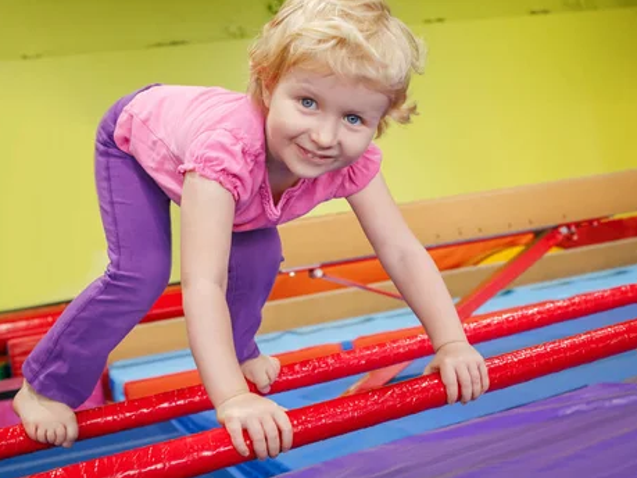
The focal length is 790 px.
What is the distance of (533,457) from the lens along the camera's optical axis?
160 centimetres

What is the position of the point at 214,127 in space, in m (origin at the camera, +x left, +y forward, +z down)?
(0.16, 1.20, -0.17)

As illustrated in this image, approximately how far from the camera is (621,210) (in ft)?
10.1

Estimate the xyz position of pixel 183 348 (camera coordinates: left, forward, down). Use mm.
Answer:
(651, 3793, 527)

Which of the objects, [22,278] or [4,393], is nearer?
[4,393]

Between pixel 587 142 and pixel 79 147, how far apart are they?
3644 millimetres

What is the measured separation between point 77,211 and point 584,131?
12.1 ft

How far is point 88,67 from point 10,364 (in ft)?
6.79

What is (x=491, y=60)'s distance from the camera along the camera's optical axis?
18.7 feet

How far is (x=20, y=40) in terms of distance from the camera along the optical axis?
474cm

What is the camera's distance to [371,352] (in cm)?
160

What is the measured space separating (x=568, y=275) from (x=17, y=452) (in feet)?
13.1

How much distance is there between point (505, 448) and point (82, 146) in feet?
12.1

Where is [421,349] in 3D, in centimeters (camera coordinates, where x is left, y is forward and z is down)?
(-21, 166, 23)

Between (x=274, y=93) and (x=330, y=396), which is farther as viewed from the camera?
(x=330, y=396)

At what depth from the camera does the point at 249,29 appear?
525 centimetres

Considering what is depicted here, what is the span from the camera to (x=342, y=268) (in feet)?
15.8

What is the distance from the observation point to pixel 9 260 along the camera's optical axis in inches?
178

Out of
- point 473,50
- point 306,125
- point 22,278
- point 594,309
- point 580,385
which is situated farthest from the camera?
point 473,50

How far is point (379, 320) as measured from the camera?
3.97 metres

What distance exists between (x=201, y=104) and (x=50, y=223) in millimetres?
3587

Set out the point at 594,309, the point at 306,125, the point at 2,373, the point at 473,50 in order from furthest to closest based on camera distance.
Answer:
1. the point at 473,50
2. the point at 2,373
3. the point at 594,309
4. the point at 306,125

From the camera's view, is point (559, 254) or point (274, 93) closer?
point (274, 93)
